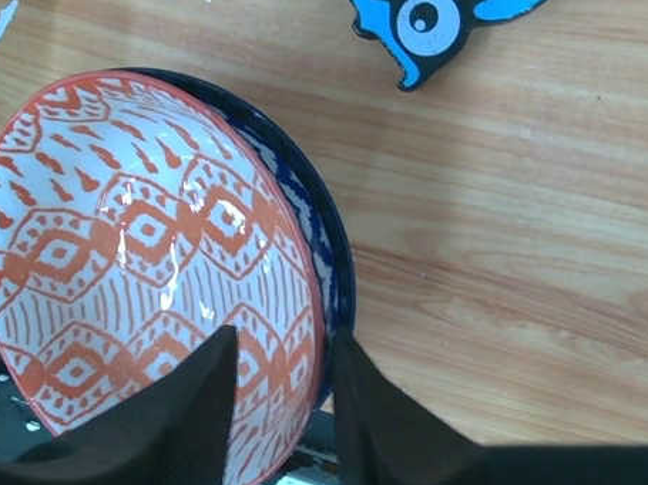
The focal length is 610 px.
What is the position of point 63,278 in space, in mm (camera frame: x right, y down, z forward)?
(-85, 12, 197)

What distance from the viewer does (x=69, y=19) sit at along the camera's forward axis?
217mm

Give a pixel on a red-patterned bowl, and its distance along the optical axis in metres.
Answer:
(137, 262), 0.202 metres

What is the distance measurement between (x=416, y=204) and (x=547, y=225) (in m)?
0.04

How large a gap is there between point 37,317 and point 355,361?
0.412 feet

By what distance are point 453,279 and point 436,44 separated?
7.9 cm

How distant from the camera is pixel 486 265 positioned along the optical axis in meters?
0.21

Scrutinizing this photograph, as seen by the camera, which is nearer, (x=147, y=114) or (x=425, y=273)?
(x=147, y=114)

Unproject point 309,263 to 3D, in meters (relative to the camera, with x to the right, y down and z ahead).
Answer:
(-0.003, 0.005, 0.143)

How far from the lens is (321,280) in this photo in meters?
0.15

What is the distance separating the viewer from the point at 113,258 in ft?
0.66

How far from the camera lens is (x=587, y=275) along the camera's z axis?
20.2 centimetres

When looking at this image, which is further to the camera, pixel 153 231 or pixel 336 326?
pixel 153 231

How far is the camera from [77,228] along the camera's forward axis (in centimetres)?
19.5

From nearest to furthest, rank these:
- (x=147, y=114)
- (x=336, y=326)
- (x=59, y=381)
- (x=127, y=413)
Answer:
(x=127, y=413), (x=336, y=326), (x=147, y=114), (x=59, y=381)

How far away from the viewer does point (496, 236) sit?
0.673 feet

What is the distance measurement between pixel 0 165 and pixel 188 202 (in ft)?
0.18

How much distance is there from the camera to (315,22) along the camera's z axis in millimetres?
199
